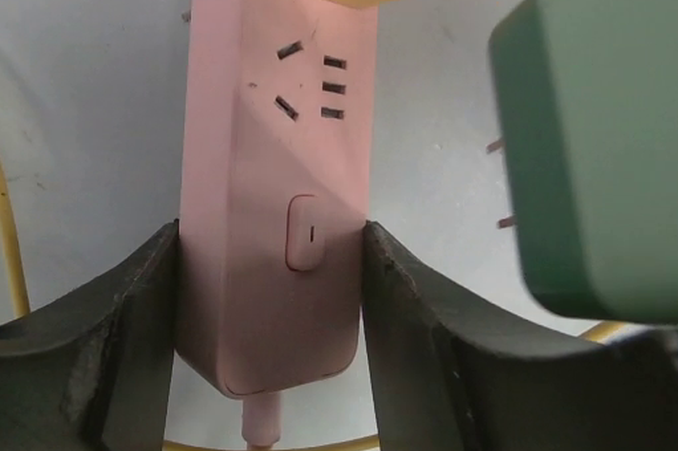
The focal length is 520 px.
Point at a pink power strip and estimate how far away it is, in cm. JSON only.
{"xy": [283, 59], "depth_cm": 12.0}
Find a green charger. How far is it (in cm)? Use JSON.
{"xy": [596, 55], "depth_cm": 5.5}
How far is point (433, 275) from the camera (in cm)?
10.2
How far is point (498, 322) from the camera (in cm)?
7.7
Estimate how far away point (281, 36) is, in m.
0.12
